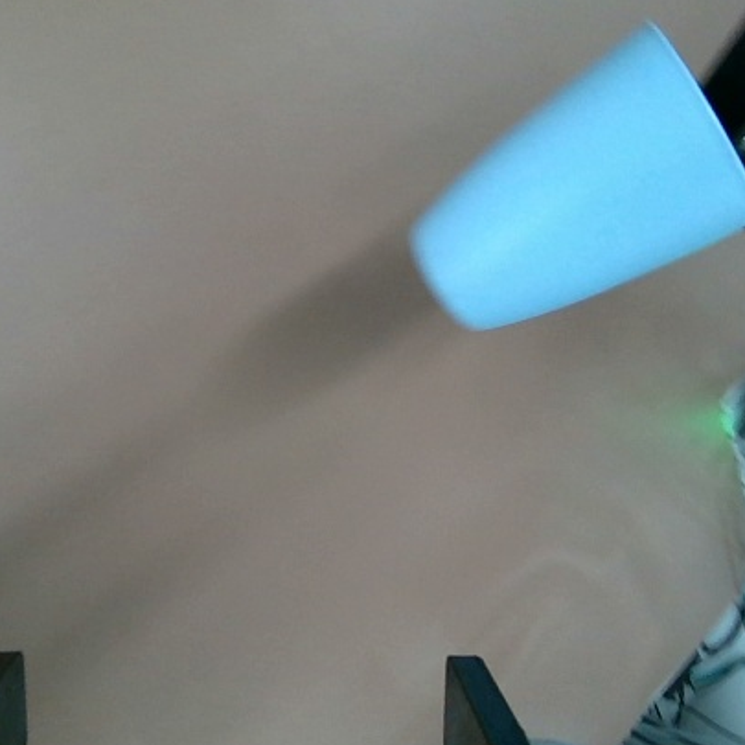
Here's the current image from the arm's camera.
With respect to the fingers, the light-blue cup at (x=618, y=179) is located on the right.
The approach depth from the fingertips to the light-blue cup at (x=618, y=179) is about 15.8 centimetres.
